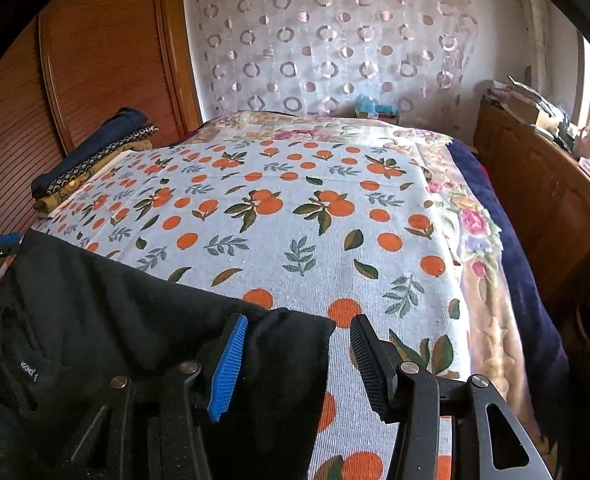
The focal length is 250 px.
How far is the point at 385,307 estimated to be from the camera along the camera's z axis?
144 mm

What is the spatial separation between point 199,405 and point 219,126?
1387mm

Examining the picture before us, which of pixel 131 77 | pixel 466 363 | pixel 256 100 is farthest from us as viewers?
pixel 256 100

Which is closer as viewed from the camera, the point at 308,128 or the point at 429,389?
the point at 429,389

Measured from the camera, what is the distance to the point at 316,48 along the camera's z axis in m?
1.485

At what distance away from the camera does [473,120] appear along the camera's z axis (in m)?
1.431

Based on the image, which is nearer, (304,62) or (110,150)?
(110,150)

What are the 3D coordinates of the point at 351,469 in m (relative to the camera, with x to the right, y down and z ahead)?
(0.026, 0.105, 0.078)

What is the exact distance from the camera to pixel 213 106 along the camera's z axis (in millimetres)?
1965

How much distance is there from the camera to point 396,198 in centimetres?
23.1

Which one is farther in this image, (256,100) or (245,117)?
(256,100)

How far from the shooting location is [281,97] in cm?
182.0

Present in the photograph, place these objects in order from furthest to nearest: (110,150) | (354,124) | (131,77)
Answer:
1. (354,124)
2. (131,77)
3. (110,150)

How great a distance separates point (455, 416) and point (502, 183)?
5.600 feet

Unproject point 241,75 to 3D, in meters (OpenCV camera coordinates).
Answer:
(-0.446, -1.372, 1.741)

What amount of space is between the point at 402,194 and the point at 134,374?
0.876 ft

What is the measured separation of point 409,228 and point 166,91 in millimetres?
1395

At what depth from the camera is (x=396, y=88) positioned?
153.4 cm

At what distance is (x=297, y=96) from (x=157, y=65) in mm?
1158

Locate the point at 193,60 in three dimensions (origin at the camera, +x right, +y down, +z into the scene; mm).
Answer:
(-894, -1596, 1672)

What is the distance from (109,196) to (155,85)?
1107 mm

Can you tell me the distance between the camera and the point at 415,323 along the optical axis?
0.440 feet

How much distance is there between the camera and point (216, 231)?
20.2 cm
